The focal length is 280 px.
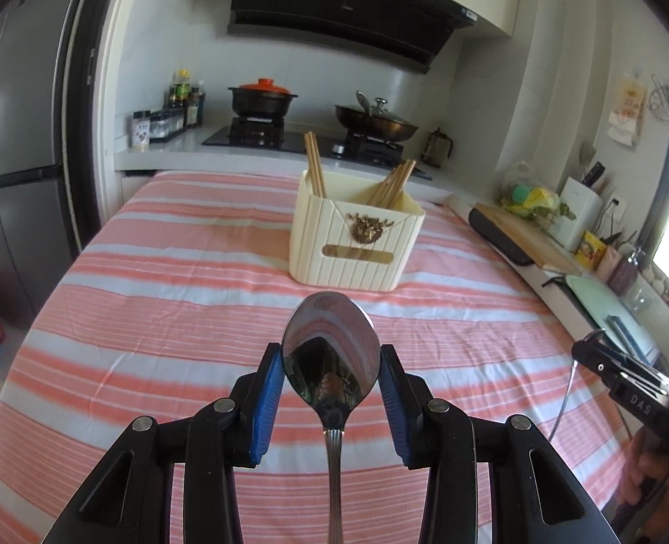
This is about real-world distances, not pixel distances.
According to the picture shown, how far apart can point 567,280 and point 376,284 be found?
1.505ft

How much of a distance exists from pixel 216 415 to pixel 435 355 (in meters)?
0.302

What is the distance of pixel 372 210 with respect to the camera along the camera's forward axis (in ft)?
1.066

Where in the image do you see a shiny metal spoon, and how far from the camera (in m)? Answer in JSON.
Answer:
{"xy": [332, 348], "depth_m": 0.113}

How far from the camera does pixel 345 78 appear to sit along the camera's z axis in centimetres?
104.9

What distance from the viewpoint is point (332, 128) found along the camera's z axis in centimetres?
118.0

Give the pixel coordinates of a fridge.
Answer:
[15, 169]

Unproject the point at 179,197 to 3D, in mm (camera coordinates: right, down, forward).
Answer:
(-315, -154, 506)

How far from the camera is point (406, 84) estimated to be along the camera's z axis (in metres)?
1.094

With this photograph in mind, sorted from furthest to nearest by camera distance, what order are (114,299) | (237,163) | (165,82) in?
1. (165,82)
2. (237,163)
3. (114,299)

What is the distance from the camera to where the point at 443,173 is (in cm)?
112.8

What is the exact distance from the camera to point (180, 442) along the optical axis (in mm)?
63

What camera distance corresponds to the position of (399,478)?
0.188 metres

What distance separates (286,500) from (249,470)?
37 millimetres

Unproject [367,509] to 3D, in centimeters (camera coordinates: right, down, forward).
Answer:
(2.6, 18.3, 16.1)

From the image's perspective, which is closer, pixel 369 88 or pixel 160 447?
pixel 160 447

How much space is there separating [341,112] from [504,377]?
36.83 inches

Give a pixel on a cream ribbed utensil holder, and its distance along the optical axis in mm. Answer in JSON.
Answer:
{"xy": [355, 244], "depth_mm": 350}

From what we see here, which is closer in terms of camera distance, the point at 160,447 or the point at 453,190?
the point at 160,447

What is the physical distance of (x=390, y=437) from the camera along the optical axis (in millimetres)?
221
